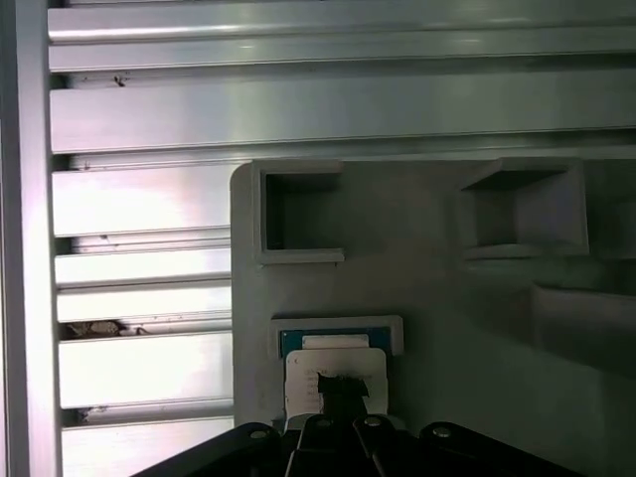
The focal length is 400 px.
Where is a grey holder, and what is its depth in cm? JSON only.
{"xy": [522, 211], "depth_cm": 18.1}
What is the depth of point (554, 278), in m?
0.186
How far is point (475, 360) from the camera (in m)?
0.183
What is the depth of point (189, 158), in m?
0.189
